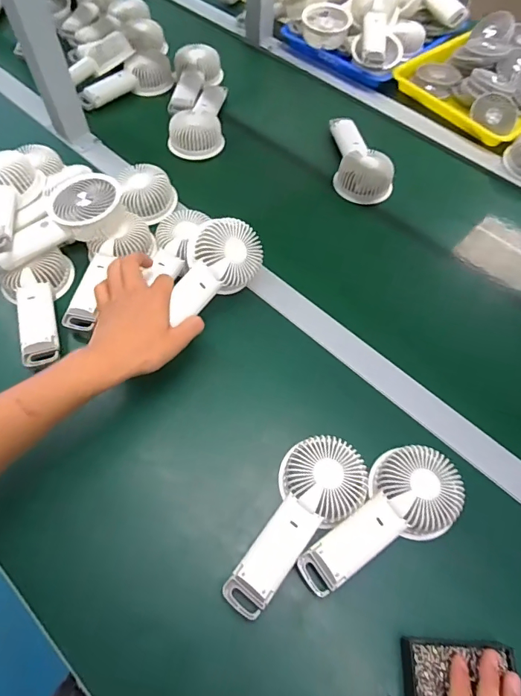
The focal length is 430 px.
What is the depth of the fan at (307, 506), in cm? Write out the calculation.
Edges: (355, 449), (221, 594)
Actual size ~ 18.8 cm
Apparent size = sqrt((355 - 221)**2 + (594 - 449)**2) = 197 px
Distance from the camera = focal length * actual size / apparent size = 430 * 18.8 / 197 = 41.0 cm
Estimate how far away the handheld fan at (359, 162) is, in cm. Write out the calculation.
Edges: (351, 119), (351, 203)
Actual size ~ 13.4 cm
Apparent size = 203 - 119 = 84 px
Distance from the camera = focal length * actual size / apparent size = 430 * 13.4 / 84 = 68.6 cm
